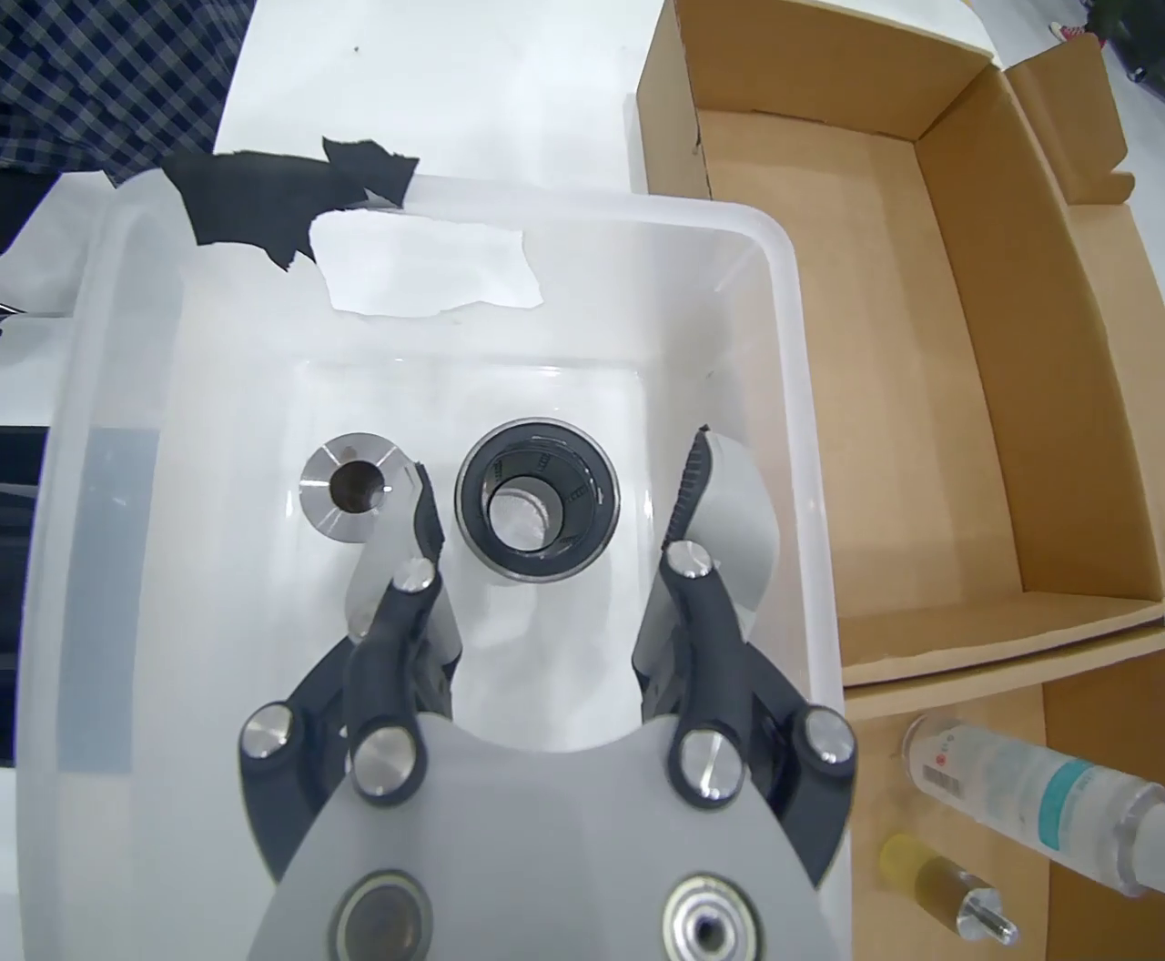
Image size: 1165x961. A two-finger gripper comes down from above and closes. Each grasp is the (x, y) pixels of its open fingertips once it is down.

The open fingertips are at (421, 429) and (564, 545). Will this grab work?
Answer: No

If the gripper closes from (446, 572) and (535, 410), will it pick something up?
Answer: Yes

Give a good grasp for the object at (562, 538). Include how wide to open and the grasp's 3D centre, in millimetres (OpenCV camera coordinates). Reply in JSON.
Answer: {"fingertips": [[450, 448], [613, 565]], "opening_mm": 75, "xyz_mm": [-15, 17, 162]}

